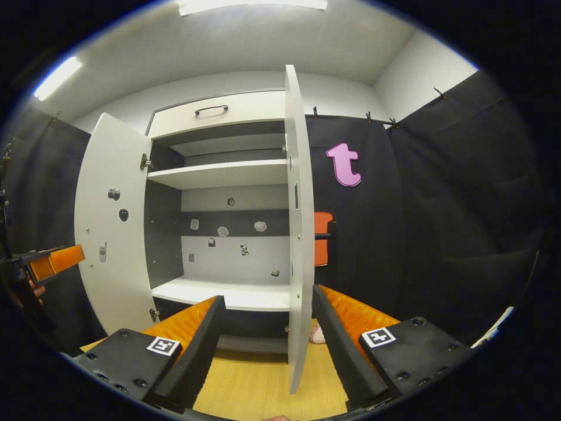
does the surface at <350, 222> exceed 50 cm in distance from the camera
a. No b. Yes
a. No
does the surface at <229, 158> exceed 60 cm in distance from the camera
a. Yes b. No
b. No
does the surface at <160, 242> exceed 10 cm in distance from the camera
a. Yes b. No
a. Yes
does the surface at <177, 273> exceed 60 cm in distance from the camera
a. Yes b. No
b. No
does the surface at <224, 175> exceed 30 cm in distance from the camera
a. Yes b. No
b. No
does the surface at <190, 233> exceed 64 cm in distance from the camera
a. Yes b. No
b. No
